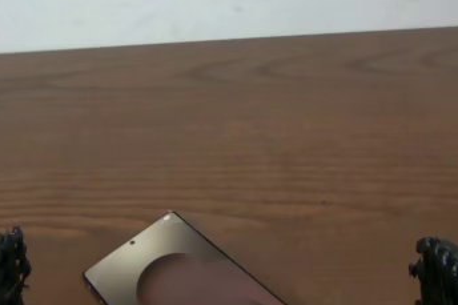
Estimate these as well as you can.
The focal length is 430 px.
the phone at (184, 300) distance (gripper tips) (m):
0.18
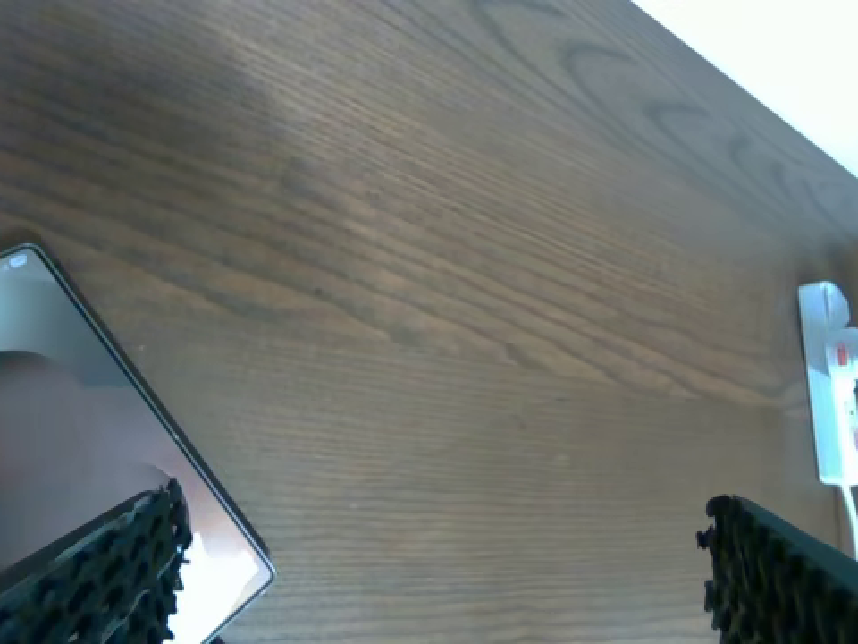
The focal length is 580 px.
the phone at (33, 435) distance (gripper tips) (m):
0.18
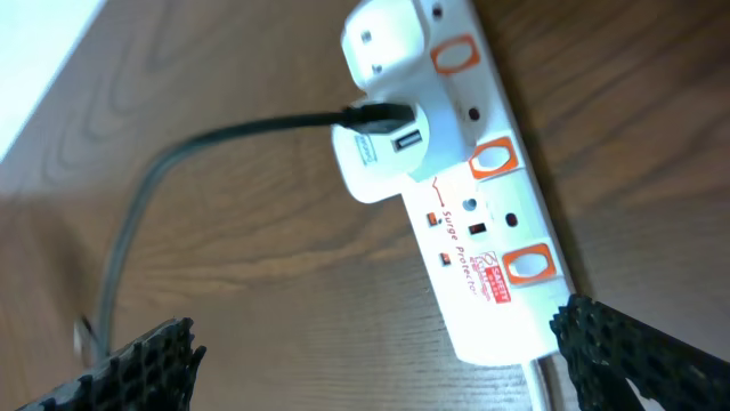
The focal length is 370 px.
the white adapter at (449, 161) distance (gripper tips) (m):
0.10
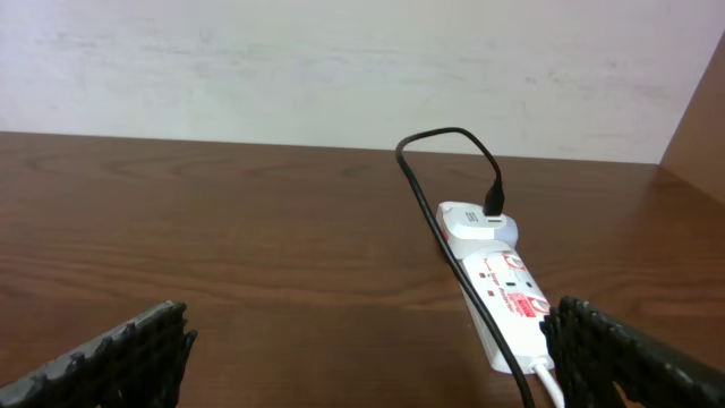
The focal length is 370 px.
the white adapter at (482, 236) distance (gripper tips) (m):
0.28
